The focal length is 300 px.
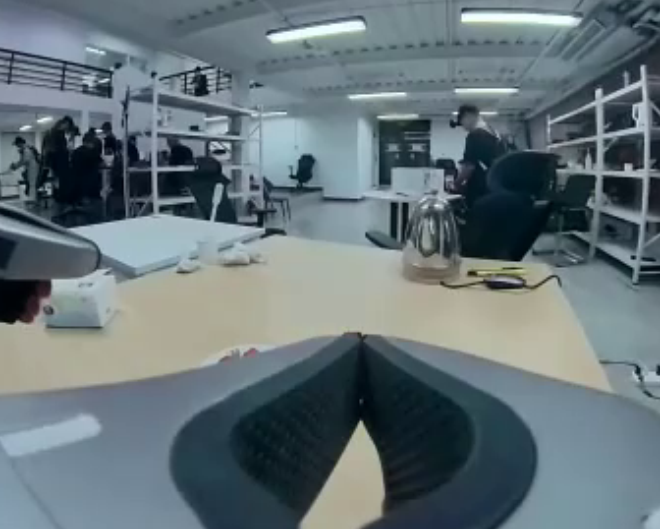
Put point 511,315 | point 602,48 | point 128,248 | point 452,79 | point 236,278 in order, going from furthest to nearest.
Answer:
point 452,79 → point 602,48 → point 128,248 → point 236,278 → point 511,315

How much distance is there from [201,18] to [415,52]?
2969 millimetres

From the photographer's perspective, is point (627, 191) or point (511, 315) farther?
point (627, 191)

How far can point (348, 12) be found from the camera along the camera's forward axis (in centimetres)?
256.1

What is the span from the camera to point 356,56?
3.755m

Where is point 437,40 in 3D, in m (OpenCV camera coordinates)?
(1.442, -3.032, 3.135)

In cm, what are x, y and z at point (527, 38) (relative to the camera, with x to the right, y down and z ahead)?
(262.0, -289.6, 265.4)

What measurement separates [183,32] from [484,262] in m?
4.083

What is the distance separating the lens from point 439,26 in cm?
274.7

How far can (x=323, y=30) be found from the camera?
245.6 cm

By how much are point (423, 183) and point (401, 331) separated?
2.154 metres

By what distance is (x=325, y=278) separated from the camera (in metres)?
0.776

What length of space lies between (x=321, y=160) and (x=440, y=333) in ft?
16.294

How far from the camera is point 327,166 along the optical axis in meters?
5.048

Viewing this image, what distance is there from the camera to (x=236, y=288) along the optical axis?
71.6 cm

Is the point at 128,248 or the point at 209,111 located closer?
the point at 128,248

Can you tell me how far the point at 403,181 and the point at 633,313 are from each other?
7.285 feet

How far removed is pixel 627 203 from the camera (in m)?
2.430

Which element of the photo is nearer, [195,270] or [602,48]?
[195,270]

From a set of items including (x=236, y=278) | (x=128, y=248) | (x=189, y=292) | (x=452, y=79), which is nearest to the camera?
(x=189, y=292)

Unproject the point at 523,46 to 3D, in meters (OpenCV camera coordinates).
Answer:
(2.671, -2.909, 2.833)

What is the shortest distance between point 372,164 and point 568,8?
3730mm

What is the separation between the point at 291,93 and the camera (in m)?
4.720
